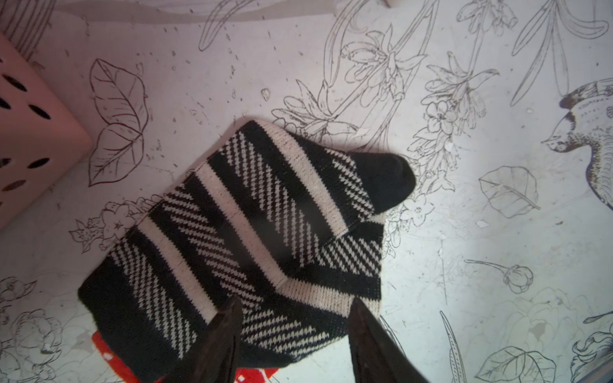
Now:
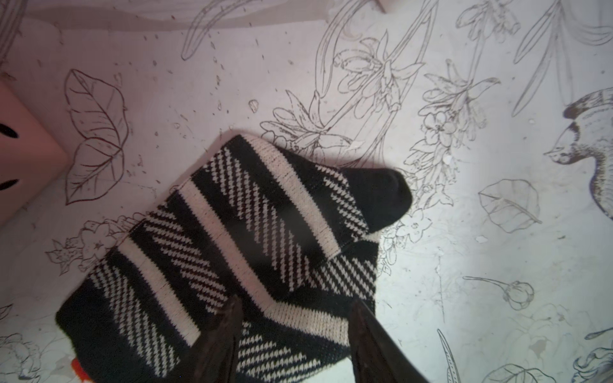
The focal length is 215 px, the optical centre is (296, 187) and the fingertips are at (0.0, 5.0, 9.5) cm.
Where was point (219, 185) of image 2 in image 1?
[233, 167]
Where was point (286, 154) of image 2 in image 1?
[297, 138]
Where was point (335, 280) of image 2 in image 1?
[342, 258]
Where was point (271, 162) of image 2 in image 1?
[283, 145]
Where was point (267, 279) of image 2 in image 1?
[278, 255]
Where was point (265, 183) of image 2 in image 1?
[277, 165]
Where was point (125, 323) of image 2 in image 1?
[144, 297]
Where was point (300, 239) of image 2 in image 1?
[310, 218]
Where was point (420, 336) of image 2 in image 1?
[423, 317]
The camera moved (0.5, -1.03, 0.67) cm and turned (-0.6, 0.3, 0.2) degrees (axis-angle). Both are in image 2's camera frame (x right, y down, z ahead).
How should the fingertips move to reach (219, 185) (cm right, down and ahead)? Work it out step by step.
In image 1: (233, 167)
Lens distortion: small
With the camera's turn undone = (233, 167) rotated by (0.6, -0.3, -0.2) degrees = (232, 165)
Disparity in y = 165 - 185 = -20 px
Pixels from centre = 165 - 187 = -22 px
Depth = (focal length * move down - pixels from centre * move ahead) / disparity = (215 * (-1.03) - (-22) * 0.67) / (-20) = (-221.45 - (-14.74)) / (-20) = -206.71 / (-20) = 10.3 cm
Right of the camera = (x - centre x) * depth / focal length = (219 - 296) * 10.3 / 215 = -3.7 cm
Down from the camera = (y - centre y) * depth / focal length = (185 - 187) * 10.3 / 215 = -0.1 cm
Offset = (right, down, depth) - fingertips = (-3.7, -0.1, 10.3) - (0.0, 5.0, 9.5) = (-3.7, -5.1, 0.8) cm
Between the fingers? no
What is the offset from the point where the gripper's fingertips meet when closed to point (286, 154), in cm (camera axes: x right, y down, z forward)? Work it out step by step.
In image 1: (297, 138)
Lens distortion: small
With the camera's turn undone = (297, 138) rotated by (0.6, -0.3, -0.2) degrees = (296, 136)
Disparity in y = 136 - 154 = -18 px
Pixels from centre = 136 - 187 = -51 px
Depth = (focal length * move down - pixels from centre * move ahead) / disparity = (215 * (-1.03) - (-51) * 0.67) / (-18) = (-221.45 - (-34.17)) / (-18) = -187.28 / (-18) = 10.4 cm
Right of the camera = (x - centre x) * depth / focal length = (286 - 296) * 10.4 / 215 = -0.5 cm
Down from the camera = (y - centre y) * depth / focal length = (154 - 187) * 10.4 / 215 = -1.6 cm
Offset = (right, down, depth) - fingertips = (-0.5, -1.6, 10.4) - (0.0, 5.0, 9.5) = (-0.5, -6.6, 0.9) cm
Between the fingers? no
